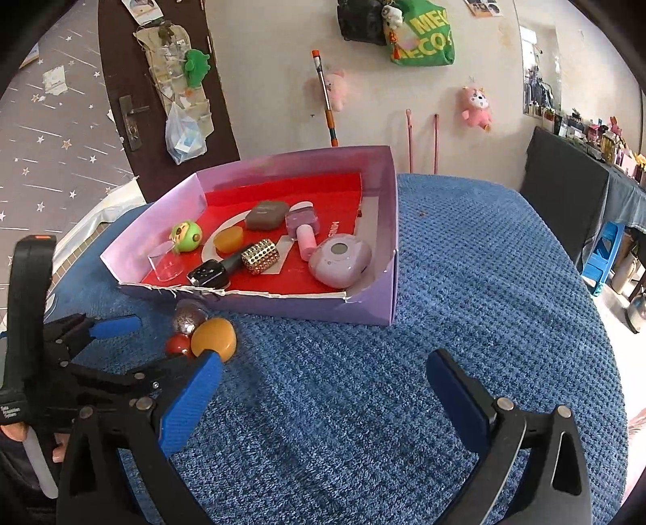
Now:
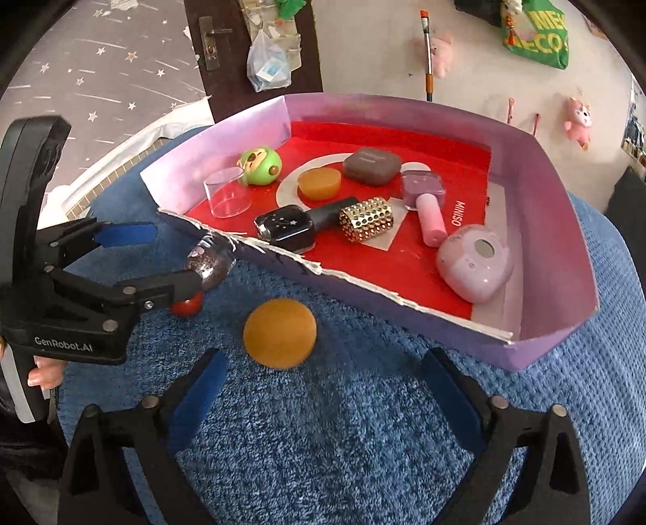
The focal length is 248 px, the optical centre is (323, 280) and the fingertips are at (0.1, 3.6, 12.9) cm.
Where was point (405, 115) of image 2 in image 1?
[292, 165]
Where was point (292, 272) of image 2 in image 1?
[212, 301]
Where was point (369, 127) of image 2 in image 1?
[265, 183]
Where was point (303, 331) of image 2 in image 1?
[227, 337]
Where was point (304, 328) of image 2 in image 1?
[228, 335]
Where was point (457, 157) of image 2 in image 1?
[335, 187]
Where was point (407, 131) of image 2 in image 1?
[294, 178]
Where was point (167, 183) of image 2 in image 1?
[121, 262]
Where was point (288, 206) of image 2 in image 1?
[208, 261]
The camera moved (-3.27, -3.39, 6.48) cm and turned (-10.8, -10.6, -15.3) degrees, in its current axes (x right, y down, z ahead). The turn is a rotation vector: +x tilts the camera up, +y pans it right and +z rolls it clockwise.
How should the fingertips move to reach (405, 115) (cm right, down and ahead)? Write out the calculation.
In image 1: (292, 165)
Lens distortion: too large to triangulate
Estimated depth ≈ 21.2 cm
Right of the camera ≈ 8.8 cm
Down from the camera ≈ -17.6 cm
Offset = (right, down, depth) − fingertips = (8.8, -17.6, 21.2) − (0.1, 3.6, 12.9) = (8.7, -21.2, 8.3) cm
Is that point where the fingertips would close? no
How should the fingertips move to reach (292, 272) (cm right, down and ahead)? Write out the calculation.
In image 1: (212, 301)
Lens distortion: small
Corrected for the turn = (212, 301) rotated by (10.8, 10.6, 15.3) degrees = (267, 232)
Shift in y = 232 − 272 = -40 px
Pixels from centre = 232 − 280 = -48 px
Depth = (focal length × move down − pixels from centre × move ahead) / shift = (248 × (-3.39) − (-48) × 6.48) / (-40) = (-840.72 − (-311.04)) / (-40) = -529.68 / (-40) = 13.2 cm
Right of the camera = (x − centre x) × depth / focal length = (292 − 323) × 13.2 / 248 = -1.6 cm
Down from the camera = (y − centre y) × depth / focal length = (272 − 280) × 13.2 / 248 = -0.4 cm
Offset = (right, down, depth) − fingertips = (-1.6, -0.4, 13.2) − (0.1, 3.6, 12.9) = (-1.7, -4.0, 0.3) cm
Is that point where the fingertips would close? no
